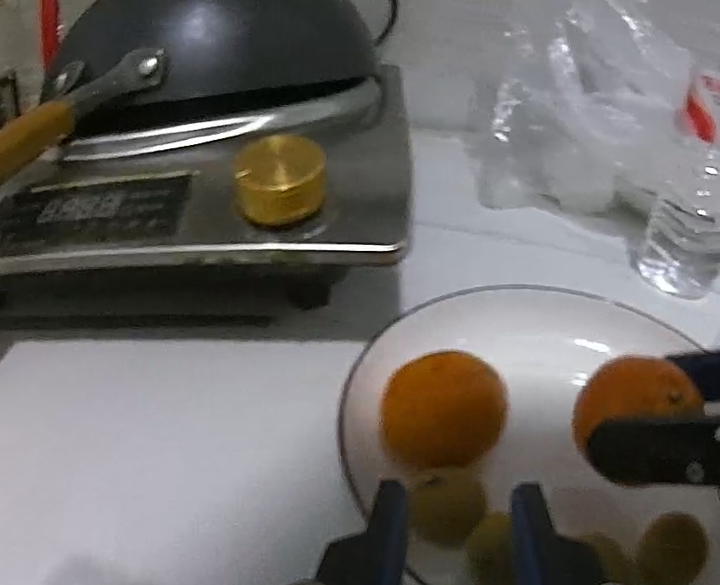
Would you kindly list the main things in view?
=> Plate, oranges, small brownish round fruits, pan, cooktop, clear bottle, plastic bag, gripper fingers
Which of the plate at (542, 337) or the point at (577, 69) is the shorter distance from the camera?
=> The plate at (542, 337).
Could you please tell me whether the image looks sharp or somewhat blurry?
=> Somewhat blurry
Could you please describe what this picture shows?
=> Dark gripper fingers reach over a plate of oranges and small brownish fruits on a white surface, with a dark pan on a cooktop, a clear bottle and a plastic bag behind.
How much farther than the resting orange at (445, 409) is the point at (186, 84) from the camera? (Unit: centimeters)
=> Around 14.3 centimetres.
